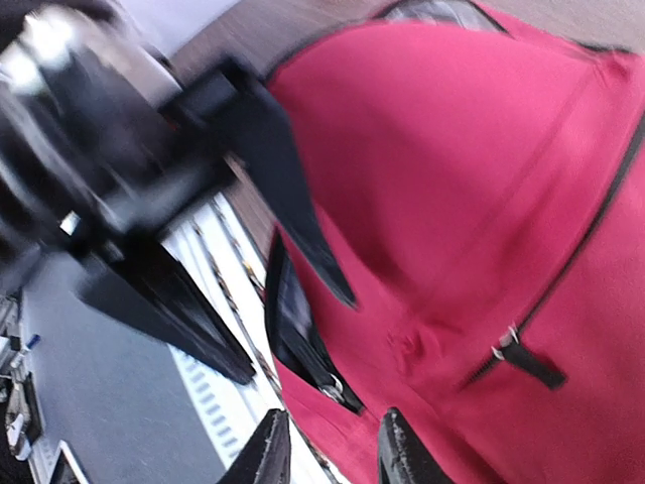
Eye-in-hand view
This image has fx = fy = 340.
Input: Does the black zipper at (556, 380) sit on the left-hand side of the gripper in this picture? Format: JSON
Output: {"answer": false}
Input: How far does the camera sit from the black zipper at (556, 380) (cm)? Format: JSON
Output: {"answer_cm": 13.7}
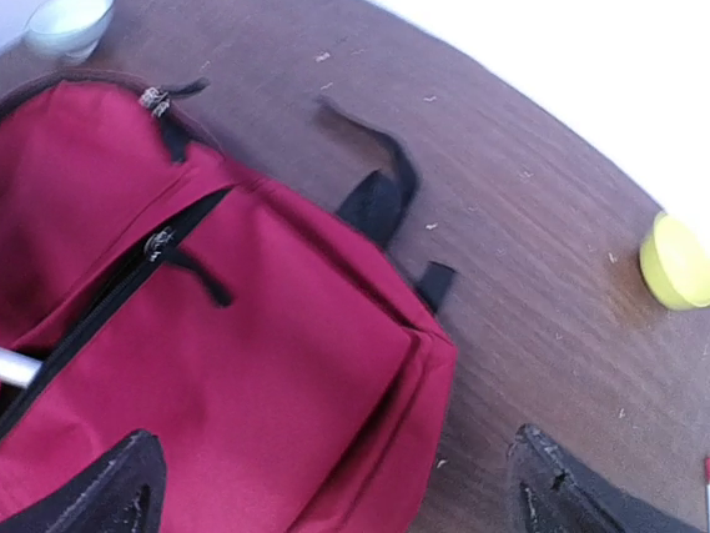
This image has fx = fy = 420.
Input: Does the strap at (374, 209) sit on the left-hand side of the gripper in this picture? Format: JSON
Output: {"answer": false}
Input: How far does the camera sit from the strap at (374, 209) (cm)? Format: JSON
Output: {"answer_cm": 33.1}
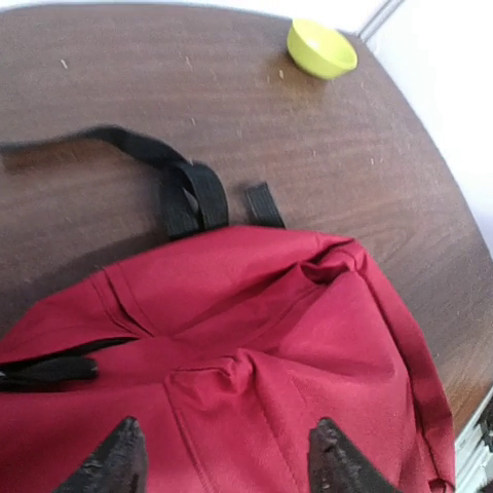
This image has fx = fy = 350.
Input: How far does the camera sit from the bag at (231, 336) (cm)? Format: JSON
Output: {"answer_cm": 20.2}
